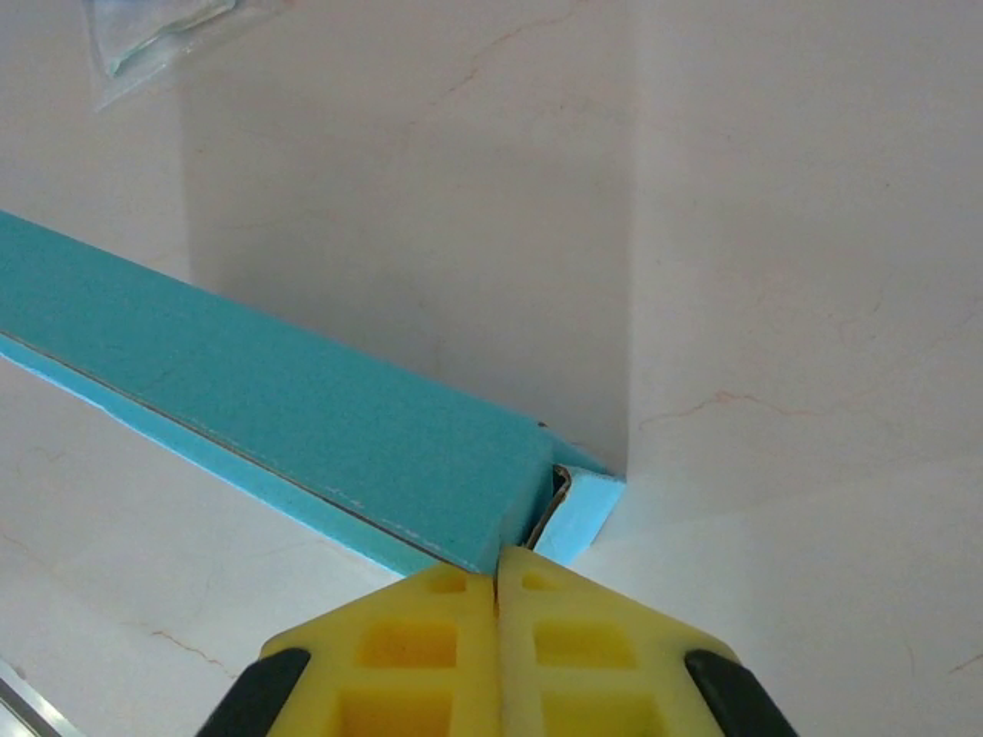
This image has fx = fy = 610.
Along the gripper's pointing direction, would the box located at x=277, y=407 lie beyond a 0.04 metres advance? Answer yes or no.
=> No
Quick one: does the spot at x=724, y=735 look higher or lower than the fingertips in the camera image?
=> The spot at x=724, y=735 is lower in the camera image.
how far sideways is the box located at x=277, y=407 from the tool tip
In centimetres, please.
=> My estimate is 3.7 centimetres to the left.
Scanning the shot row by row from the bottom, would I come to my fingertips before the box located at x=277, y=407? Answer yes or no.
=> Yes.
